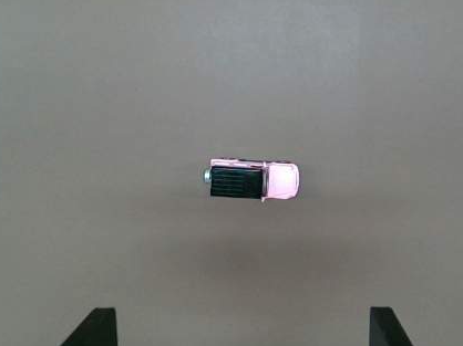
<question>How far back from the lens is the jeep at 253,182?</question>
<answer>About 23.0 inches from the camera.</answer>
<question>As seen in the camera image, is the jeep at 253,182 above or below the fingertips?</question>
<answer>The jeep at 253,182 appears above the fingertips in the camera image.</answer>
